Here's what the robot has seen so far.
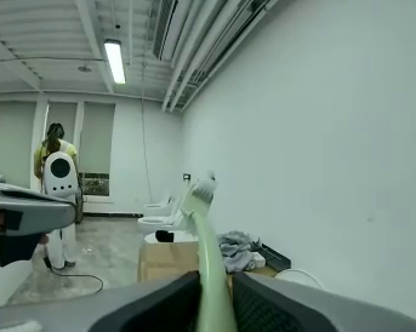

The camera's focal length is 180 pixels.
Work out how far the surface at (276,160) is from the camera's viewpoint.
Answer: 1.09 m
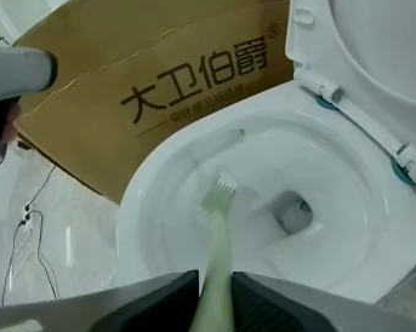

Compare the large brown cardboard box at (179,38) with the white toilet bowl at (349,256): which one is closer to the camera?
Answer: The white toilet bowl
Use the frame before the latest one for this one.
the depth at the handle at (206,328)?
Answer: 0.07 m
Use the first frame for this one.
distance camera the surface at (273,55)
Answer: 1.19 m
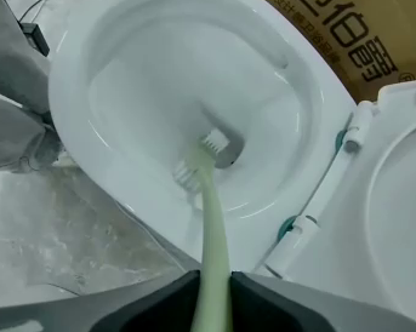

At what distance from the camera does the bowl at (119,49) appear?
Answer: 0.24 m
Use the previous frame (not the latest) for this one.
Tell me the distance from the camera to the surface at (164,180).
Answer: 0.30 m
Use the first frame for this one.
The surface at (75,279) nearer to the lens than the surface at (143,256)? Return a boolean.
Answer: False
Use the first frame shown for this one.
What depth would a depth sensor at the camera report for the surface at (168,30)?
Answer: 1.64 m
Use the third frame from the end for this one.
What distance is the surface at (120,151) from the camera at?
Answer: 3.57 m
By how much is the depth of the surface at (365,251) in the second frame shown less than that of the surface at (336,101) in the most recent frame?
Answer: 0.08 m
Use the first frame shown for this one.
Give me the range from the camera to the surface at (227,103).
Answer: 1.85 m
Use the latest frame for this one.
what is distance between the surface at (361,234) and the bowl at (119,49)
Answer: 0.37 m
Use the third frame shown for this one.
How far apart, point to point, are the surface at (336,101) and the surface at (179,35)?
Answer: 0.28 m
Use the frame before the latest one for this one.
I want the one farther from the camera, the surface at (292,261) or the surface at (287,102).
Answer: The surface at (287,102)
